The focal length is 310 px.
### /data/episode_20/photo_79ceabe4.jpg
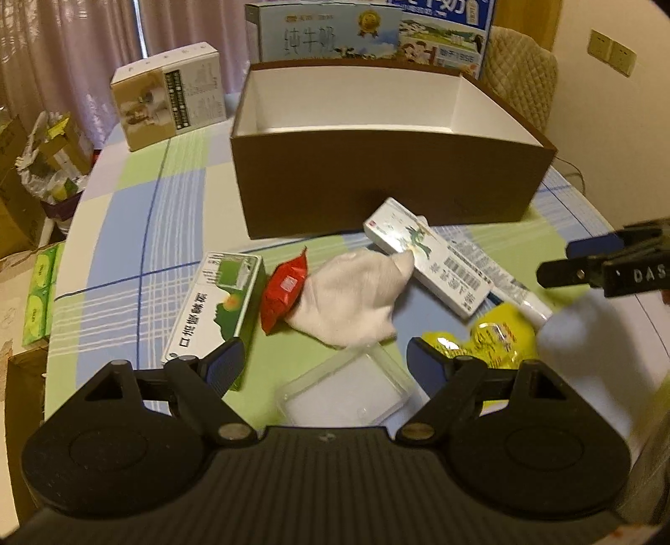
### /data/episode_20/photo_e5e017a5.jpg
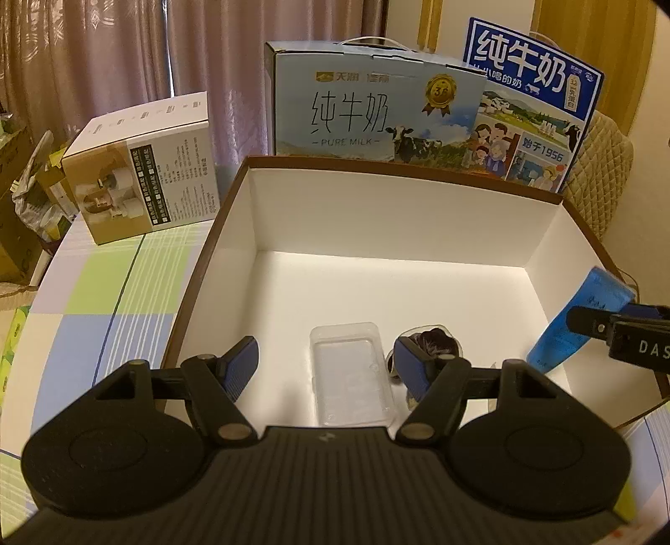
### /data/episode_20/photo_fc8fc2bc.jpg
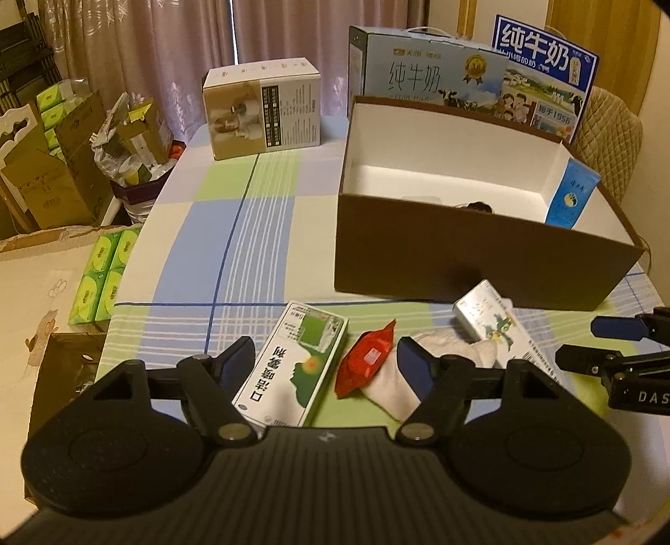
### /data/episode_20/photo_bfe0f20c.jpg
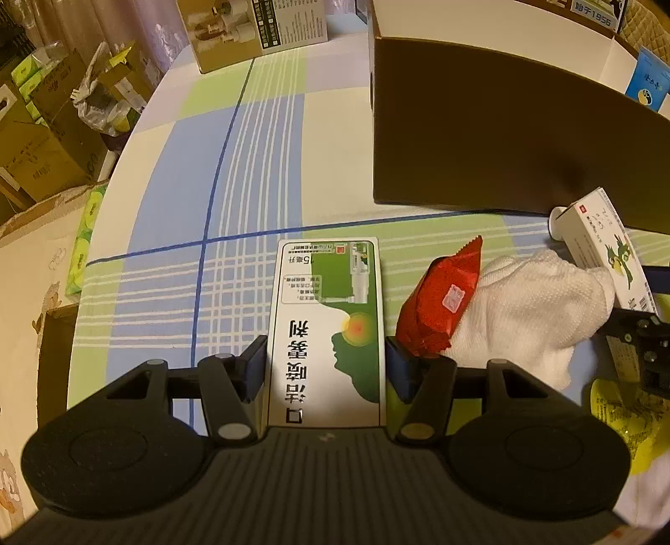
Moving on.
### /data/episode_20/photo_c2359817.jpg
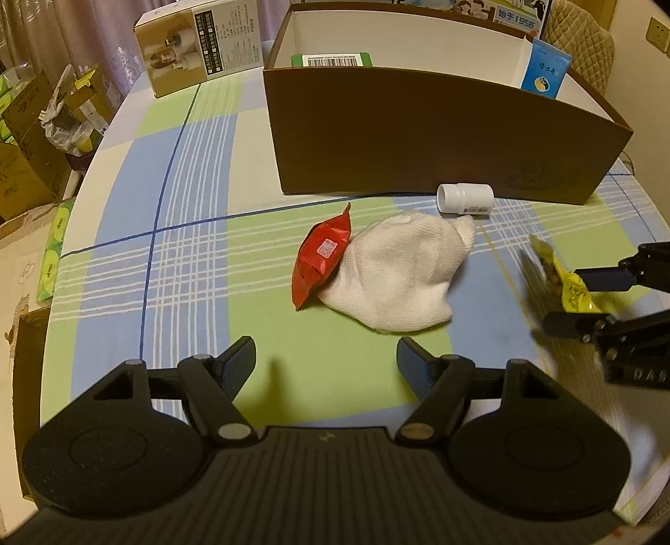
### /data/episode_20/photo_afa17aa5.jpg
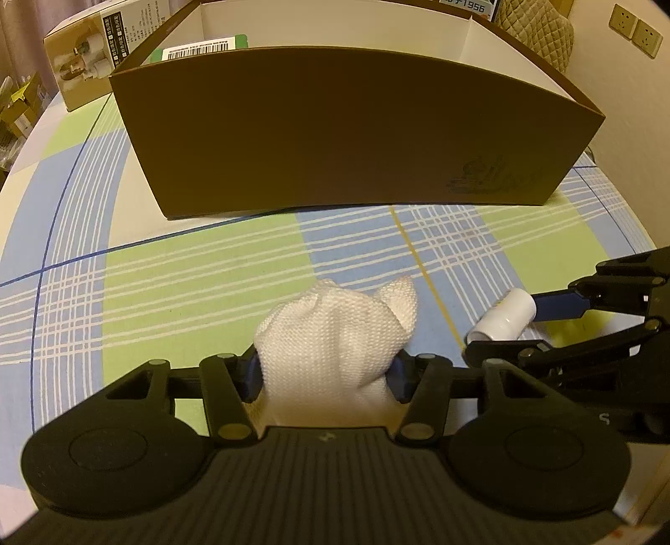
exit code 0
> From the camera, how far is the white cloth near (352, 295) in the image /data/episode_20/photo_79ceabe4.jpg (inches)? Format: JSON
{"value_in": 9.3}
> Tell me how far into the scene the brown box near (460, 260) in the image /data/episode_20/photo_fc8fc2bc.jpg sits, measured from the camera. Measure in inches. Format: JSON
{"value_in": 10.0}
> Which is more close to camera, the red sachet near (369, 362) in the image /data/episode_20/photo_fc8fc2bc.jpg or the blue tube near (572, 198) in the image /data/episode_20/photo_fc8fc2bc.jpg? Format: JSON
{"value": "red sachet"}
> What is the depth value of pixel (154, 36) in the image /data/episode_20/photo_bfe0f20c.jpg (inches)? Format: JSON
{"value_in": 36.6}
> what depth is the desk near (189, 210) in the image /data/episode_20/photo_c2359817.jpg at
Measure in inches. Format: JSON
{"value_in": 10.4}
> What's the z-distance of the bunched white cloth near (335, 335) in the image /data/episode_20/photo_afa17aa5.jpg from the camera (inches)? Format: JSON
{"value_in": 4.5}
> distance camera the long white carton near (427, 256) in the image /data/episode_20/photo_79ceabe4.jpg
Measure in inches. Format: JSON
{"value_in": 10.3}
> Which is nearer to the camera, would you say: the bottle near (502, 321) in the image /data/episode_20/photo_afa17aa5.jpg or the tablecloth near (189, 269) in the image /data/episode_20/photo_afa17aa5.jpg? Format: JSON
{"value": "bottle"}
